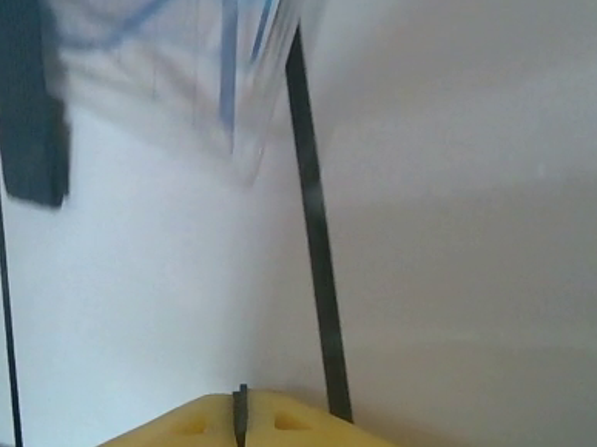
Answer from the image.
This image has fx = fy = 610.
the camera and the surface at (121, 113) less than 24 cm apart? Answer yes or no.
Yes.
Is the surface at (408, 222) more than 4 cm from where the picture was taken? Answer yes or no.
Yes.
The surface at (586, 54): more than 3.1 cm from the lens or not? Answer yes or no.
Yes.
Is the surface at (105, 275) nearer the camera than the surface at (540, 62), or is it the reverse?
The surface at (540, 62).
